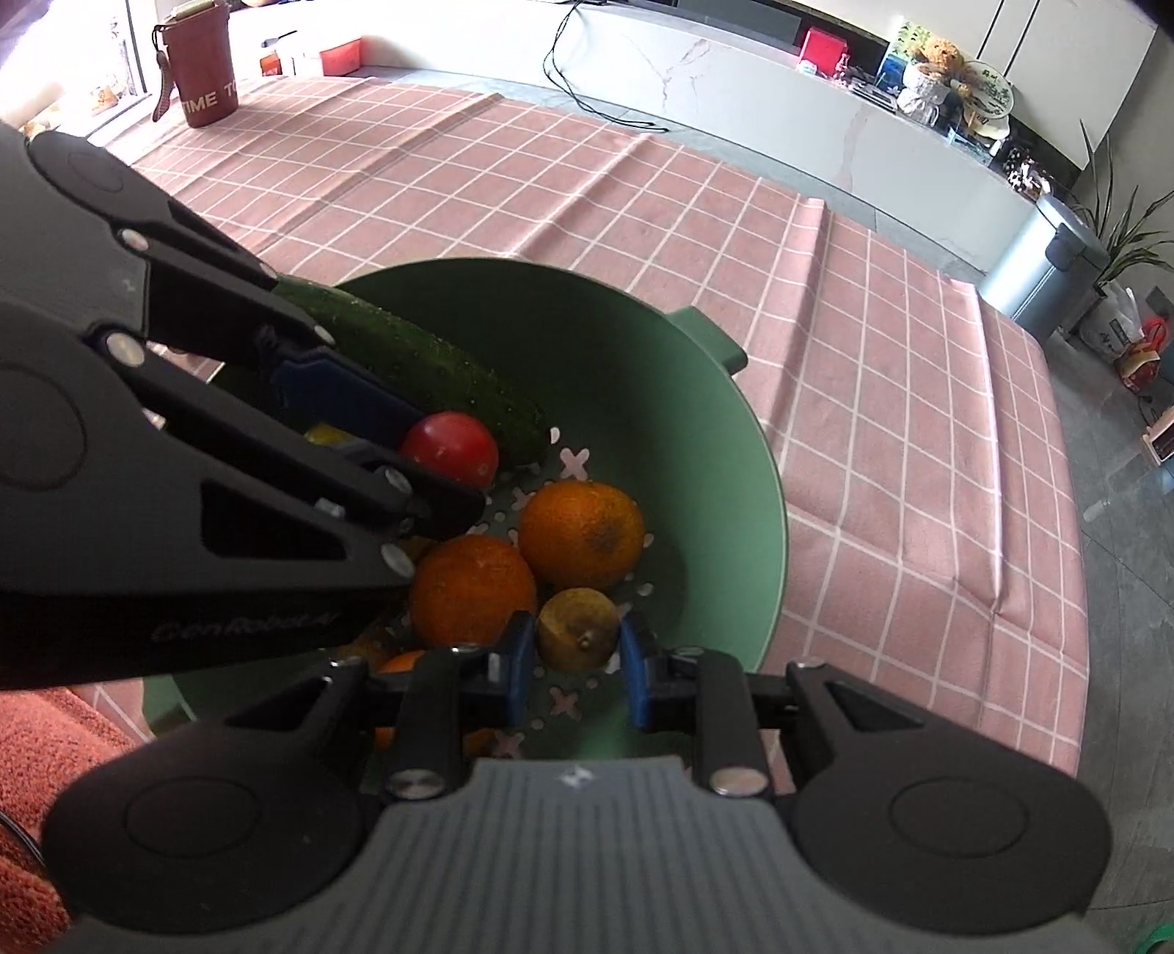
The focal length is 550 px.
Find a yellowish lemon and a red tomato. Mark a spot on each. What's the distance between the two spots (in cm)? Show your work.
Yellowish lemon: pixel (575, 628), depth ~ 13.8 cm
Red tomato: pixel (450, 448), depth ~ 14.9 cm
Offset in the image plane ~ 5.8 cm
Depth offset = 14.9 - 13.8 = 1.1 cm
Straight-line distance = sqrt(offset in the image plane**2 + depth offset**2) = sqrt(5.8**2 + 1.1**2) = 5.9 cm
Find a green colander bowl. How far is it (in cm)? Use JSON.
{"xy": [734, 470], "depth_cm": 17.8}
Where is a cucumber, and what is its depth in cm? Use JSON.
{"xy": [440, 368], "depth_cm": 18.4}
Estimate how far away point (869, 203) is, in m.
1.28
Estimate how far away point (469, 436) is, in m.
0.15
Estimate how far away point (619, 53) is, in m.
1.21
